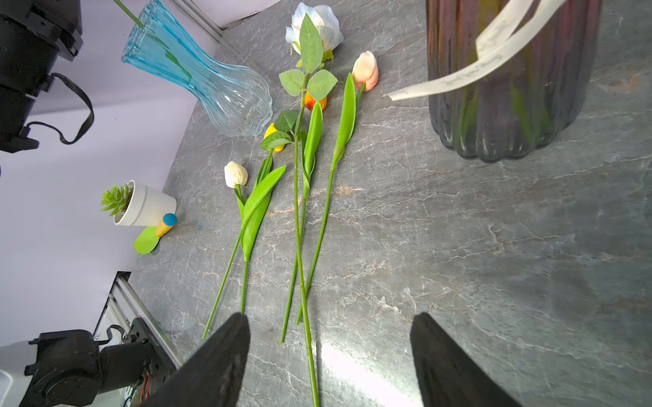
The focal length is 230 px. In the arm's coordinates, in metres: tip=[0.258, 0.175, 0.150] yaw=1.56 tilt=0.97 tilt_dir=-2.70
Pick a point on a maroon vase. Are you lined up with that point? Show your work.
Maroon vase: at (506, 115)
Spot straight below the gripper: (414, 310)
Gap right in the image ≈ 0.091 m
Gap up in the image ≈ 0.117 m
Image right, in the arm's axes = (cos(yaw), sin(yaw)) = (cos(1.56), sin(1.56)) = (0.011, 1.000)
Image up, in the arm's axes = (-sin(yaw), cos(yaw)) = (-1.000, 0.011)
Move = gap right · image right + gap up · image up = 0.091 · (0.011, 1.000) + 0.117 · (-1.000, 0.011) = (-0.116, 0.092) m
Goal = tip + move = (0.258, 0.175) + (-0.116, 0.092) = (0.142, 0.267) m
Length of the move = √((-0.116)² + 0.092²) = 0.148 m
Lined up (within 0.02 m)? 0.148 ≥ 0.02, so no
